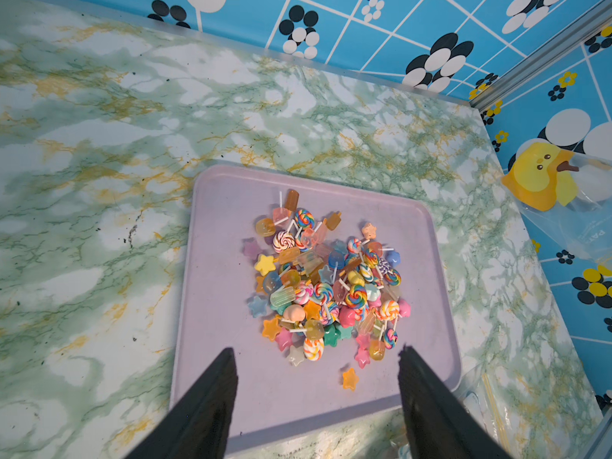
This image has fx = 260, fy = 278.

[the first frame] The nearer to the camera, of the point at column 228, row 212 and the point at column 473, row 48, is the point at column 228, row 212.
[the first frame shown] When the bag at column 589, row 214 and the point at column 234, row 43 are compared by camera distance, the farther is the bag at column 589, row 214.
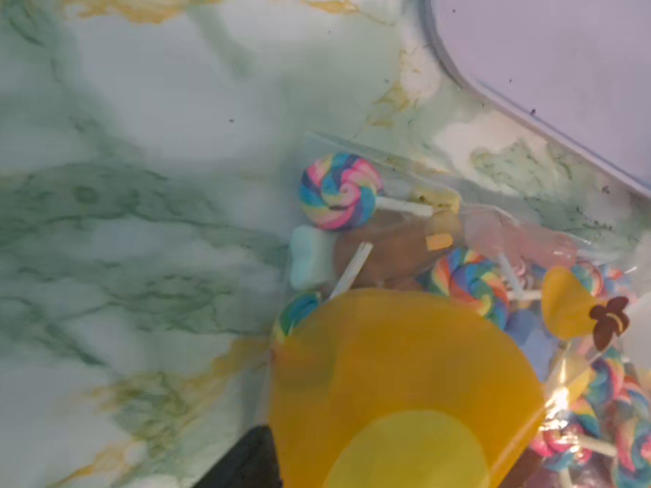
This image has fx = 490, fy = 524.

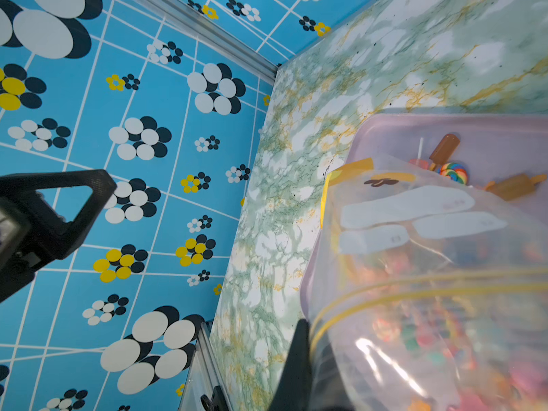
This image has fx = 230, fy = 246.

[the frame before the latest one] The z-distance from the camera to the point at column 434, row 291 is 15.1 centimetres.
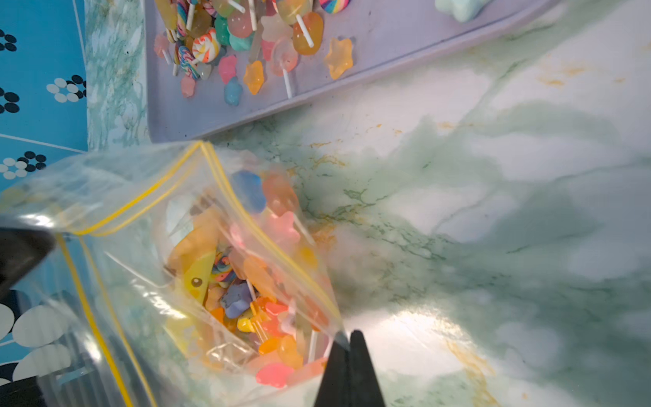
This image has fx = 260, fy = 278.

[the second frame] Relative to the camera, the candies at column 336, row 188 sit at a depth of 16.3 centimetres.
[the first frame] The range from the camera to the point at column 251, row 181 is 33.2 centimetres.
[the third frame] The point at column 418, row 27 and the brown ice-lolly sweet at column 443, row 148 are 16.7 centimetres apart.
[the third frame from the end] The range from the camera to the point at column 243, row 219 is 16.9 centimetres.
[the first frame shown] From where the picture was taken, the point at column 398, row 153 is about 48.1 centimetres away.
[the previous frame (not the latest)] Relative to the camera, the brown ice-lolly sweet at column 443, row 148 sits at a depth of 20.2 centimetres.
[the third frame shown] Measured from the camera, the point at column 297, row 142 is 45.3 centimetres away.
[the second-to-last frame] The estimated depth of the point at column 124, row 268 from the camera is 61.1 centimetres.
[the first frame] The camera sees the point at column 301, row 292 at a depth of 30.5 centimetres.
